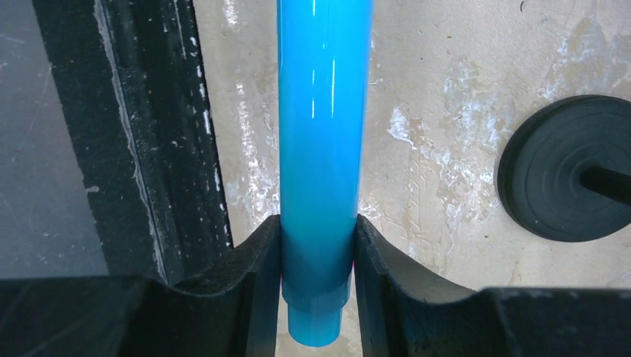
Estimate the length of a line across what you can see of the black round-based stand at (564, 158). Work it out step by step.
Actual size ~ 10.6 cm
Opposite edges: (564, 100), (564, 241)
Size in the image = 241 - 100 = 141 px
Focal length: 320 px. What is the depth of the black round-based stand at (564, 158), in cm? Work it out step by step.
Distance from the camera = focal length * actual size / size in the image = 320 * 10.6 / 141 = 24.1 cm
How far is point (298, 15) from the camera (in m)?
0.097
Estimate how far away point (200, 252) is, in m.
0.276
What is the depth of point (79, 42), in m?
0.230
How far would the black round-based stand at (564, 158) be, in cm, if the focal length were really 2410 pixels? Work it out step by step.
Distance from the camera = focal length * actual size / size in the image = 2410 * 10.6 / 141 = 181.2 cm
